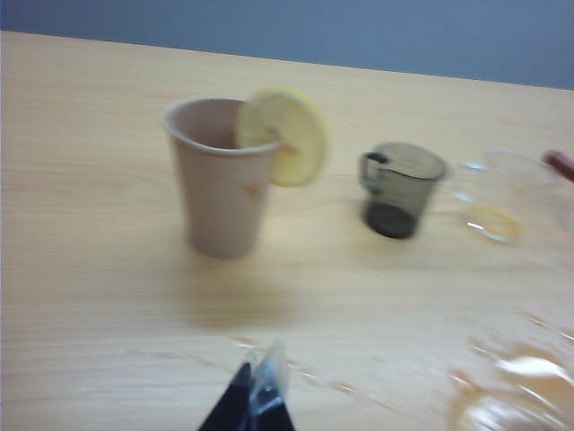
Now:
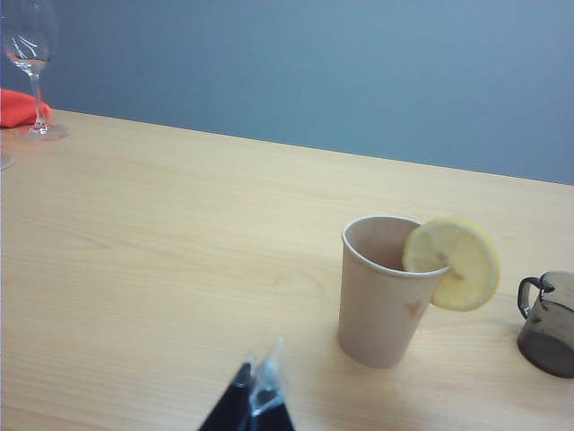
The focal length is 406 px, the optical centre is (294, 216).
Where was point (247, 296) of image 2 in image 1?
[81, 215]
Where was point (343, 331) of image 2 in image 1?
[191, 230]
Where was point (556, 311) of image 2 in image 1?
[391, 177]
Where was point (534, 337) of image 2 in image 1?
[376, 208]
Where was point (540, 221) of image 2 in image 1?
[384, 109]
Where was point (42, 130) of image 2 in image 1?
out of view
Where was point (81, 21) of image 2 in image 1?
out of view
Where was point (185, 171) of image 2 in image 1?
out of view
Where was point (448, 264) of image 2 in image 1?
[279, 138]
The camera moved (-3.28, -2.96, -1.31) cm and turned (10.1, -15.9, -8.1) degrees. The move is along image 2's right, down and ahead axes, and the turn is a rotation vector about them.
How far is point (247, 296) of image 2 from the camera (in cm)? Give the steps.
Match in image 1: (81, 215)
Lens distortion: small
With the camera's turn undone = (81, 215) rotated by (-10.1, 15.9, 8.1) degrees = (205, 264)
Parallax in x = 205 - 247 = -42 px
Pixels from centre = 205 - 294 = -89 px
Depth = (focal length * move right - pixels from centre * move ahead) / parallax = (406 * (-3.28) - (-89) * (-1.31)) / (-42) = (-1331.68 - 116.59) / (-42) = -1448.27 / (-42) = 34.5 cm
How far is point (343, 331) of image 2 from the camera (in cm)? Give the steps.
Match in image 1: (191, 230)
Lens distortion: small
With the camera's turn undone = (191, 230) rotated by (-10.1, 15.9, 8.1) degrees = (299, 295)
Parallax in x = 299 - 343 = -44 px
Pixels from centre = 299 - 294 = 5 px
Depth = (focal length * move right - pixels from centre * move ahead) / parallax = (406 * (-3.28) - 5 * (-1.31)) / (-44) = (-1331.68 - (-6.55)) / (-44) = -1325.13 / (-44) = 30.1 cm
